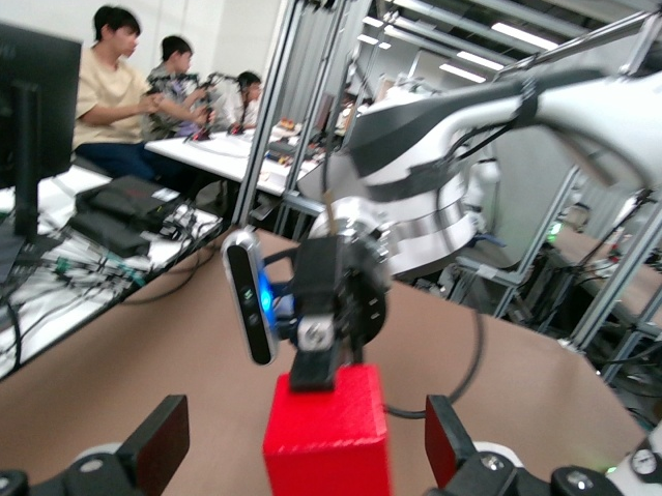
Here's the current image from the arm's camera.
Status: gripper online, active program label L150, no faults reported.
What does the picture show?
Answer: A robot arm with a camera and gripper is over a brown table at a red block, with people sitting at a white desk in the background.
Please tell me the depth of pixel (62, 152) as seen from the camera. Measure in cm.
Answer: Its depth is about 99.2 cm.
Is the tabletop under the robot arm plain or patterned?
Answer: It is a plain, solid brown with no visible pattern.
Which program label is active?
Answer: L150
